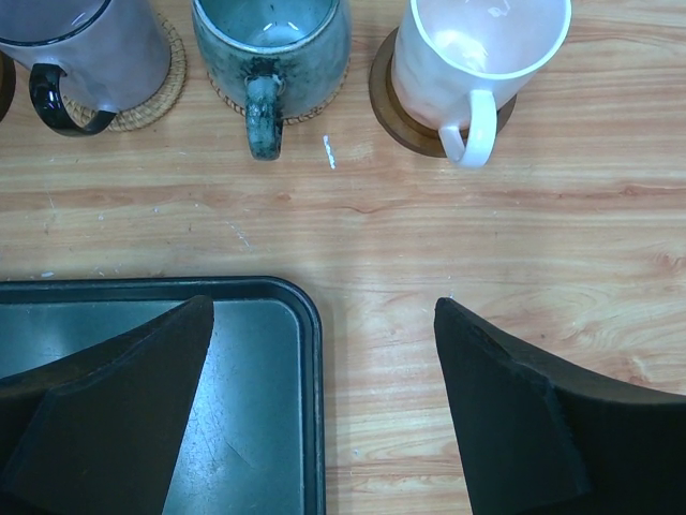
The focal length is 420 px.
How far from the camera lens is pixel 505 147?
31.5 centimetres

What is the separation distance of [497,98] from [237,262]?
0.654 feet

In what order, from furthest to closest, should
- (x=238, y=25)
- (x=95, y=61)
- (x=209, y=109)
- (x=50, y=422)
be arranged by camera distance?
(x=209, y=109) > (x=238, y=25) > (x=95, y=61) > (x=50, y=422)

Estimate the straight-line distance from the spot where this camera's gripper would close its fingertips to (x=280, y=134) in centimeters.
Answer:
13.7

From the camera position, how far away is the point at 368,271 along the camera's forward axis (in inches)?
11.89

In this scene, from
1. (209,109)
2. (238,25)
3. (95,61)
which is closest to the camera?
(95,61)

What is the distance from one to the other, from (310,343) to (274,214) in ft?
0.316

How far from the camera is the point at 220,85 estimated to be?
260 mm

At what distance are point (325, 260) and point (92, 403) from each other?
8.98 inches

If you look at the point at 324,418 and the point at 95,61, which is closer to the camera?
the point at 95,61

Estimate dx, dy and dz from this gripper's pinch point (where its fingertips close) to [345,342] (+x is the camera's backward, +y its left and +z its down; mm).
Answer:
(-147, -11, 43)

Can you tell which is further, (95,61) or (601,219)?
(601,219)

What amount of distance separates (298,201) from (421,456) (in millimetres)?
201

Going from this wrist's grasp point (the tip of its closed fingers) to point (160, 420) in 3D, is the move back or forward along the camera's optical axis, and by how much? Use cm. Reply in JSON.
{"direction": "back", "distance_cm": 4.2}

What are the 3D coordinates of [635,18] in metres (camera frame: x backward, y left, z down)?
(-0.329, -0.235, -0.188)

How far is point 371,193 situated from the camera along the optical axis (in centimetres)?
30.8

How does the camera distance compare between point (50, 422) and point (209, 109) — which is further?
point (209, 109)

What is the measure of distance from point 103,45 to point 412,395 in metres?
0.290

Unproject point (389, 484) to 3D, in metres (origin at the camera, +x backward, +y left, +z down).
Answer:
(-0.288, -0.035, 0.160)

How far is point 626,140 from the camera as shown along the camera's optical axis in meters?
0.319

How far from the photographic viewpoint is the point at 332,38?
0.757ft

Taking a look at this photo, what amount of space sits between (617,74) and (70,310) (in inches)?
17.62

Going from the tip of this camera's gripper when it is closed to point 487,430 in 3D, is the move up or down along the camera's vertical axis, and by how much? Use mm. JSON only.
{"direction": "down", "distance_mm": 23}

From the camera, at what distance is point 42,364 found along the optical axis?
28.7 centimetres

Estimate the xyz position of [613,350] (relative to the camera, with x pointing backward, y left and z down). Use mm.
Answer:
(-303, -201, 70)

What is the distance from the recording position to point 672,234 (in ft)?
1.028

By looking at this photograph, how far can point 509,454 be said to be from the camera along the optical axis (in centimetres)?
8.6
